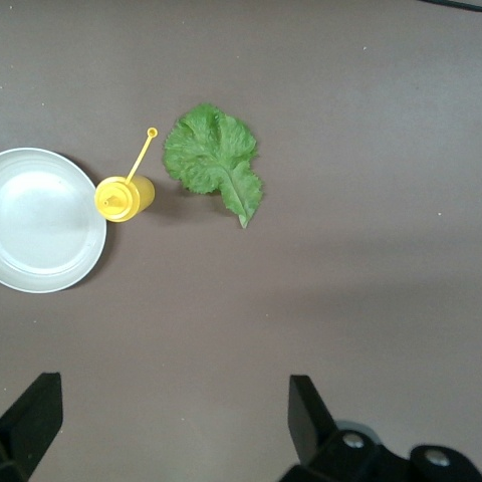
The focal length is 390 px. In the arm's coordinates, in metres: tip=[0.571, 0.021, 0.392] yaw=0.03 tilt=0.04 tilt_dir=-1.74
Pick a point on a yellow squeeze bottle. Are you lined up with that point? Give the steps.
Yellow squeeze bottle: at (123, 196)
Going straight down, the gripper lands at: (196, 241)
Offset right in the picture ≈ -0.070 m
Offset up in the picture ≈ 0.071 m
Picture right, in the arm's axes = (cos(yaw), sin(yaw)) = (cos(0.03), sin(0.03)) = (1.000, 0.030)
Picture up, in the arm's axes = (-sin(yaw), cos(yaw)) = (-0.030, 1.000)
Move = offset right × picture right + offset up × picture up = -0.070 × (1.000, 0.030) + 0.071 × (-0.030, 1.000) = (-0.072, 0.069) m
New position = tip + move = (0.571, 0.021) + (-0.072, 0.069) = (0.499, 0.090) m
Distance to move = √((-0.072)² + 0.069²) = 0.100 m
Lined up (within 0.02 m)? 0.100 ≥ 0.02, so no
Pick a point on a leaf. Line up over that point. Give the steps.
Leaf: at (209, 146)
Going straight down, the gripper lands at: (196, 241)
Offset right in the picture ≈ 0.020 m
Offset up in the picture ≈ 0.131 m
Picture right, in the arm's axes = (cos(yaw), sin(yaw)) = (cos(0.03), sin(0.03)) = (1.000, 0.030)
Picture up, in the arm's axes = (-sin(yaw), cos(yaw)) = (-0.030, 1.000)
Move = offset right × picture right + offset up × picture up = 0.020 × (1.000, 0.030) + 0.131 × (-0.030, 1.000) = (0.016, 0.132) m
New position = tip + move = (0.571, 0.021) + (0.016, 0.132) = (0.587, 0.153) m
Distance to move = √(0.016² + 0.132²) = 0.133 m
Lined up before the move (within 0.02 m)? 0.133 ≥ 0.02, so no
